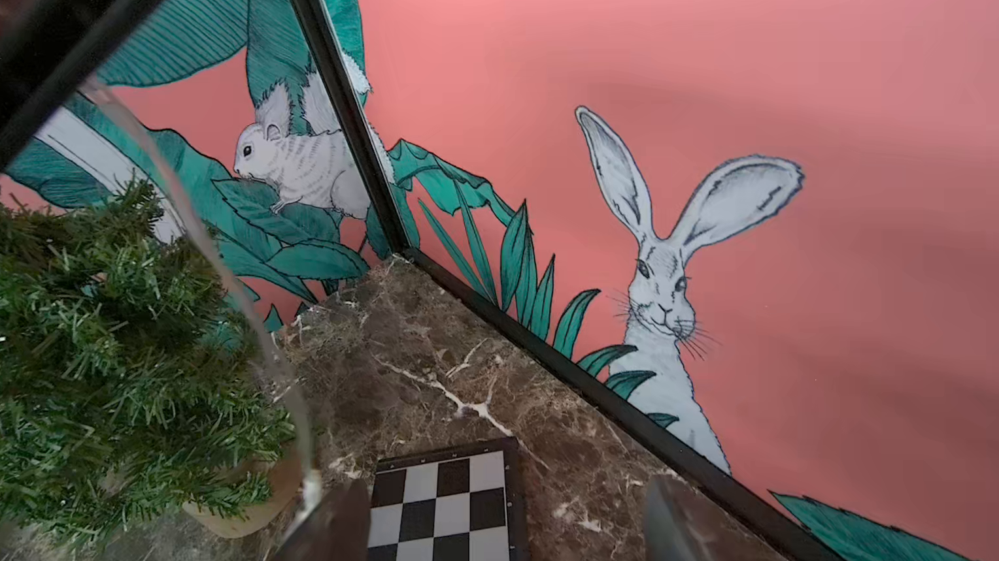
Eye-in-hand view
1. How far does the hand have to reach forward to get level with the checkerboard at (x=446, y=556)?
0.159 m.
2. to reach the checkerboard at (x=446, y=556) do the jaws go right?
No.
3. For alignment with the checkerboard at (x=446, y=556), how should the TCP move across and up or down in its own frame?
Left: 0.045 m, down: 0.282 m.
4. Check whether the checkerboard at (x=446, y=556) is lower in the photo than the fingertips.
Yes.
